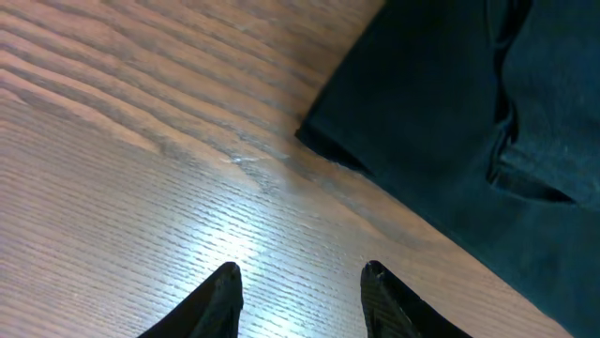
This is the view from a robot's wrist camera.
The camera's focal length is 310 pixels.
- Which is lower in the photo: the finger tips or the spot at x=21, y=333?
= the spot at x=21, y=333
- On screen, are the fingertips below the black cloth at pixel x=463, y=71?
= yes
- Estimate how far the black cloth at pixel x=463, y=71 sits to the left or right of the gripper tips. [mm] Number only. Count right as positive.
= 87
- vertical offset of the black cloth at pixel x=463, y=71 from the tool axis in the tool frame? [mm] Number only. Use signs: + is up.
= 48
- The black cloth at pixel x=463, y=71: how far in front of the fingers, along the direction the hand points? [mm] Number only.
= 99
